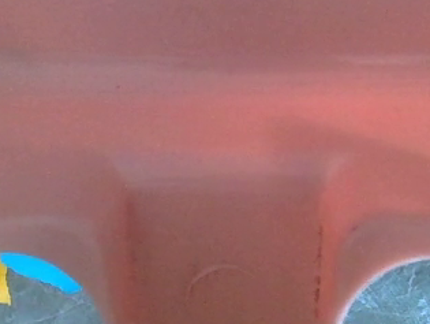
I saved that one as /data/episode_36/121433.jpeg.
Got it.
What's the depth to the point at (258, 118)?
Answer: The point at (258, 118) sits about 2.5 inches away.
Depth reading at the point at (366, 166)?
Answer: That's 2.4 inches.
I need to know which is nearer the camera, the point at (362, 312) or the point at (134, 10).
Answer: Closer: the point at (134, 10)
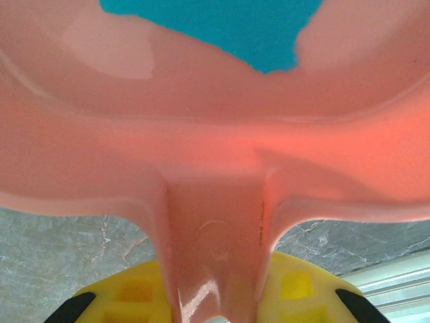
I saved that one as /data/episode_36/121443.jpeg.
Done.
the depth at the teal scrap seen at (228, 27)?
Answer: Around 2.7 inches.
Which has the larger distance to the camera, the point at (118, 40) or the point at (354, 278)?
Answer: It's the point at (354, 278).
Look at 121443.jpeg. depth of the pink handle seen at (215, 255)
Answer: Looks like 2.7 inches.
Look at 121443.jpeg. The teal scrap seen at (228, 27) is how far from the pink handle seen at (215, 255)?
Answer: Looks like 2.3 inches.
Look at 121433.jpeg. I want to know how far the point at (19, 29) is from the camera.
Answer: Depth: 2.8 inches.
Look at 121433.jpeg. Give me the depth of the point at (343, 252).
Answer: The depth is 2.4 inches.
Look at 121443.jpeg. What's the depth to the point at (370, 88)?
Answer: Depth: 2.8 inches.
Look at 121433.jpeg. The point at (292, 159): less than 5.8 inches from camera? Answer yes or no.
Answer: Yes.
